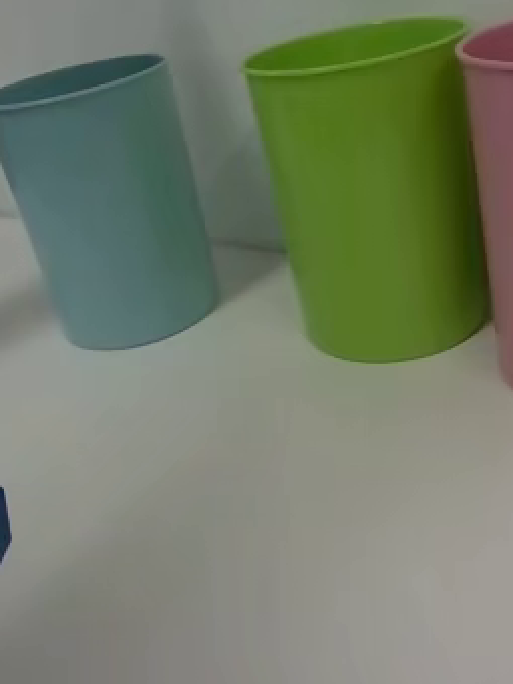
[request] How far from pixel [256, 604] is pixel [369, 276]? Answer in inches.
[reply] 9.0 in.
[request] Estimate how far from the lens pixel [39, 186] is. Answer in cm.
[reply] 60.2 cm.
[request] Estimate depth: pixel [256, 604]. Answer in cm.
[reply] 41.7 cm.
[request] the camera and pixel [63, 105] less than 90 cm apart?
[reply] Yes.
